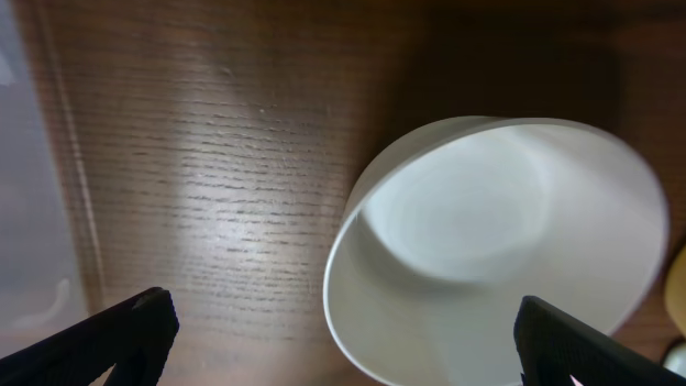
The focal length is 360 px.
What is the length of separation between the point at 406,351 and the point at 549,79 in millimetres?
128

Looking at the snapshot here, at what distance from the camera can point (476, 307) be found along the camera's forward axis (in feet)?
0.578

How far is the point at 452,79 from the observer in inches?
5.44

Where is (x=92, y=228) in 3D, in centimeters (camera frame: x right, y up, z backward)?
(-11.0, -1.6, -15.5)

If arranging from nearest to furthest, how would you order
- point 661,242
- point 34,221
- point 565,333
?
point 565,333
point 661,242
point 34,221

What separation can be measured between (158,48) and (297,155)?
63 millimetres

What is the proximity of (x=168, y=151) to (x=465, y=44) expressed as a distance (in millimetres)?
123

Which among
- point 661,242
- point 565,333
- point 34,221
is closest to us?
point 565,333

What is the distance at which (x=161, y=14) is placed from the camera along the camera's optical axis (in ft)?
0.396

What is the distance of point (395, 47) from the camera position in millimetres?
132

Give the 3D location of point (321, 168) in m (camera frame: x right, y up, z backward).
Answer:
(-0.009, 0.010, -0.151)

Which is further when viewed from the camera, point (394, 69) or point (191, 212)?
point (191, 212)

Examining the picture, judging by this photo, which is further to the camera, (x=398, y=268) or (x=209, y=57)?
(x=398, y=268)

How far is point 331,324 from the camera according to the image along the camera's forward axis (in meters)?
0.125

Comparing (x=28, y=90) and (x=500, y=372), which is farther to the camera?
(x=500, y=372)

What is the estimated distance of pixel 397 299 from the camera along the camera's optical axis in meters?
0.175

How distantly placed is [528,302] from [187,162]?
0.130 meters

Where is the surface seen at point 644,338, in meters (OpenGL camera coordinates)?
(0.184, -0.089, -0.218)

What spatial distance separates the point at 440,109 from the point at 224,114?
0.279 feet

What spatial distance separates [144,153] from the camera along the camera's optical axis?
14.2cm

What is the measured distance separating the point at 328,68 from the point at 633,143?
5.45 inches

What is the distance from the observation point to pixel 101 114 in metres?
0.134

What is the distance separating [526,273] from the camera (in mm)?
172
